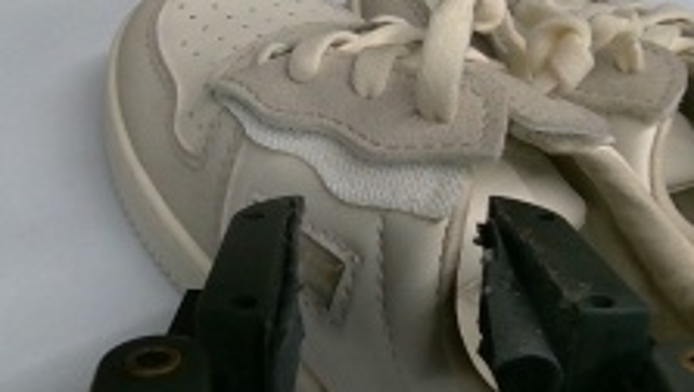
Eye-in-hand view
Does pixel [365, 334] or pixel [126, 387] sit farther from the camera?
pixel [365, 334]
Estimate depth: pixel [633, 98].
about 12.6 centimetres
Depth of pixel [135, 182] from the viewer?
about 14.6 centimetres
